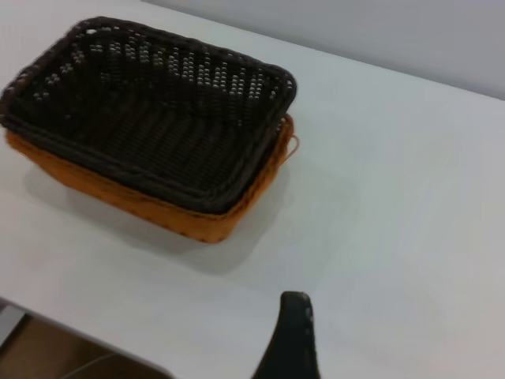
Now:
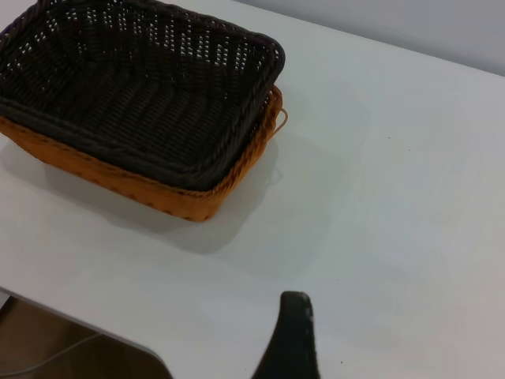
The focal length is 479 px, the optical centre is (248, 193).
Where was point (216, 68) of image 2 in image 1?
[231, 97]
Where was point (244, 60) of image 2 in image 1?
[258, 89]
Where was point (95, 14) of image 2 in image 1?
[118, 46]
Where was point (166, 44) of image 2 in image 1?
[184, 75]
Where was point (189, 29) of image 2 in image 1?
[207, 61]
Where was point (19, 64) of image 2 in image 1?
[46, 93]
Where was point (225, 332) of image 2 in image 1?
[237, 352]
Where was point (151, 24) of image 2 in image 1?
[170, 56]
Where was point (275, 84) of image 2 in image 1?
[288, 111]
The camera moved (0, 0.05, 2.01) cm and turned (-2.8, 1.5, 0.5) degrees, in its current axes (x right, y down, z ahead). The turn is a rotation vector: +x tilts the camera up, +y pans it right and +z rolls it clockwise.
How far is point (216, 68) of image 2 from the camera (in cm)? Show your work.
Match in image 1: (231, 97)
Lens distortion: small
Without the rotation = (231, 97) rotated by (2.8, -1.5, -0.5) degrees = (217, 72)
Disparity in y = 72 - 68 = 4 px, too small to triangulate
Depth by eye ≈ 57.6 cm
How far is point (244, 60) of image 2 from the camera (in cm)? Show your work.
Match in image 1: (258, 89)
Lens distortion: small
Without the rotation = (258, 89) rotated by (2.8, -1.5, -0.5) degrees = (244, 64)
Disparity in y = 64 - 60 = 4 px, too small to triangulate
Depth by eye ≈ 54.8 cm
